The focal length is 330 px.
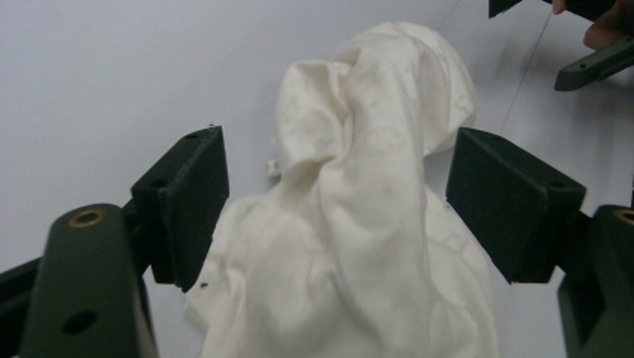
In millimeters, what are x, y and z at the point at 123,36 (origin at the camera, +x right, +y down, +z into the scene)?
(-154, -113, 257)

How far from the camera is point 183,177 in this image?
0.08m

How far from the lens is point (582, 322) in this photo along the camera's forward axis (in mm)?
66

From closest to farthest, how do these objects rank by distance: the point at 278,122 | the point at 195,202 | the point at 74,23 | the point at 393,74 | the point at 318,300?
1. the point at 195,202
2. the point at 318,300
3. the point at 393,74
4. the point at 278,122
5. the point at 74,23

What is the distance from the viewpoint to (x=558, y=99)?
30.1cm

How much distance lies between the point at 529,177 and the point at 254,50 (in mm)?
243

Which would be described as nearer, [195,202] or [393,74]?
[195,202]

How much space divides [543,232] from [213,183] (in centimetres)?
9.0

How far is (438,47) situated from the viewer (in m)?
0.21

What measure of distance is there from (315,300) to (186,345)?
0.255 ft

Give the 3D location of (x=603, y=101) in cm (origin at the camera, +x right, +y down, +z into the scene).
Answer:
(28.0, -7.6, 31.5)

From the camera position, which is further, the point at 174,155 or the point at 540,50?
the point at 540,50

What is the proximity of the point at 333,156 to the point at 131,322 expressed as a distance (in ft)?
0.42

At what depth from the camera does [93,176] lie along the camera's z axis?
19.7cm

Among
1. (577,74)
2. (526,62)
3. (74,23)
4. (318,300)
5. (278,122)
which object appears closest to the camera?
(318,300)

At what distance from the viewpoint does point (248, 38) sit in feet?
0.91

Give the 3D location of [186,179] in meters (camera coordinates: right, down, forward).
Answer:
(-0.033, 0.000, 0.082)

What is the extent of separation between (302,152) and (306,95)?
3.6 cm

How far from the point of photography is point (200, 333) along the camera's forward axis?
0.537 feet

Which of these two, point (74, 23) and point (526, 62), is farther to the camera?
point (526, 62)

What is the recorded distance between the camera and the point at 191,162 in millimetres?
86

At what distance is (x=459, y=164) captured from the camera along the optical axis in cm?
10.8
